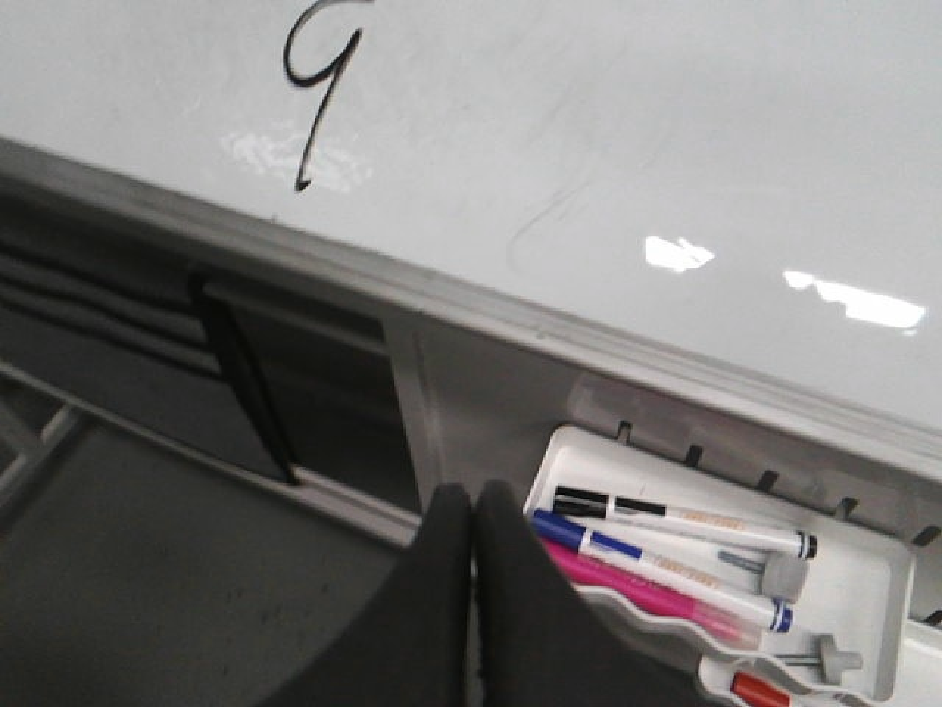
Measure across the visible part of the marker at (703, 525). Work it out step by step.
Actual size ≈ 14.2 cm
Endpoints: (556, 498), (816, 546)
Apparent size = sqrt((816 - 556)^2 + (546 - 498)^2) = 264 px
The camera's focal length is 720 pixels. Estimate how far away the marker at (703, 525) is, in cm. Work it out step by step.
Distance from the camera = focal length * actual size / apparent size = 720 * 14.2 / 264 = 38.7 cm
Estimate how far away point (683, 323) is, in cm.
28.5
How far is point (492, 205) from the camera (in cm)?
30.4
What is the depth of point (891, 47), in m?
0.24
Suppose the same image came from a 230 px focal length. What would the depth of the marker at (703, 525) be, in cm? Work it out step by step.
Distance from the camera = focal length * actual size / apparent size = 230 * 14.2 / 264 = 12.4 cm
